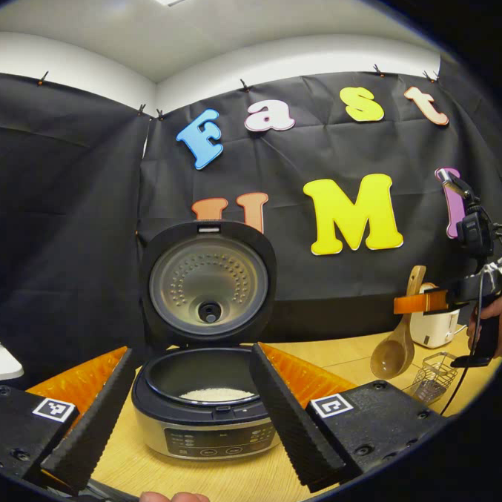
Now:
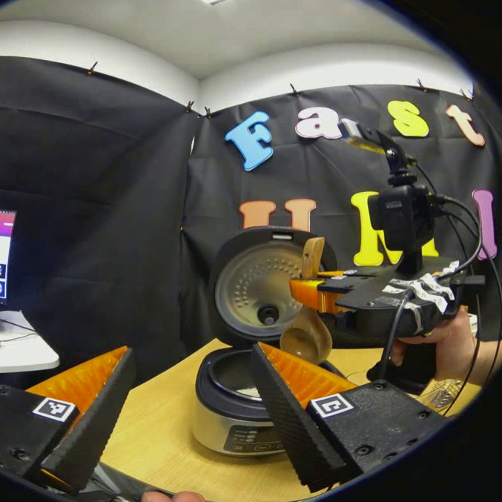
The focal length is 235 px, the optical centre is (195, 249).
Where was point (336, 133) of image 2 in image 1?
[286, 124]
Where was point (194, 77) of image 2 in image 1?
[150, 80]
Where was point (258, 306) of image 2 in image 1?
[198, 304]
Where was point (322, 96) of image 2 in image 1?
[273, 88]
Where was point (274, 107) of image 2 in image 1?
[225, 104]
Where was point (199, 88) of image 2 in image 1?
[155, 91]
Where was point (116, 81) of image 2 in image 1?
[68, 89]
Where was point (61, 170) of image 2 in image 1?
[13, 183]
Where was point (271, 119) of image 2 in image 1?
[221, 115]
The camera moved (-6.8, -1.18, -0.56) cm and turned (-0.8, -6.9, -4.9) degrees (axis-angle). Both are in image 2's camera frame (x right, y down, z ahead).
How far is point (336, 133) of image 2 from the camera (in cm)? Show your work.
Match in image 1: (286, 124)
Lens distortion: too large to triangulate
Estimated depth ≈ 74.5 cm
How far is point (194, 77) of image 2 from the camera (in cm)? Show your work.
Match in image 1: (150, 80)
Lens distortion: too large to triangulate
Estimated depth ≈ 172.3 cm
